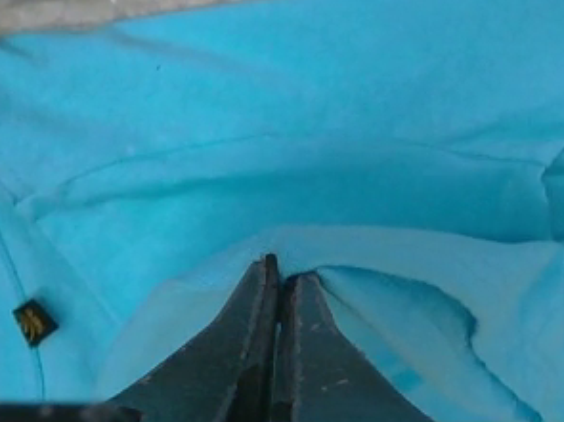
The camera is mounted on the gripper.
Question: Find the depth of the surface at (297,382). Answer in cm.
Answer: 8.7 centimeters

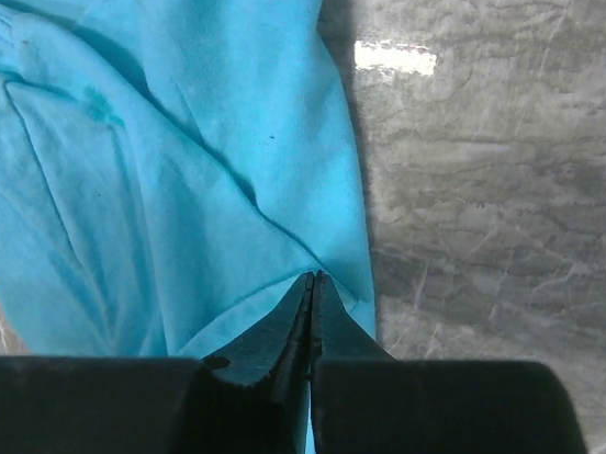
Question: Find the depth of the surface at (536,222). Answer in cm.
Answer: 12.1 centimeters

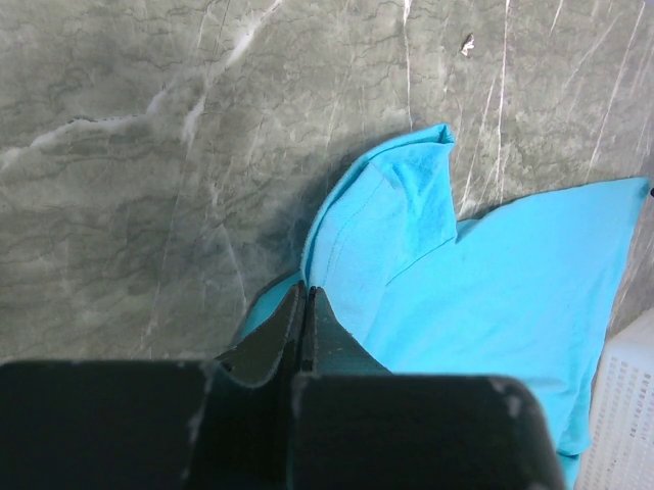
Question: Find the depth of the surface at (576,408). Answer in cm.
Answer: 50.8 centimeters

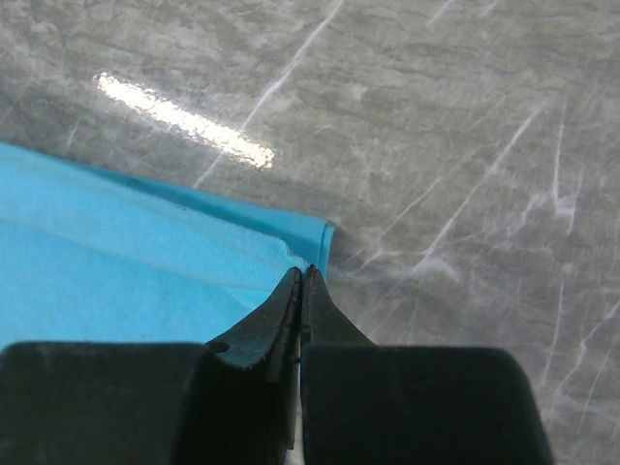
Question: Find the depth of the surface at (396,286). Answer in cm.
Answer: 20.2 centimeters

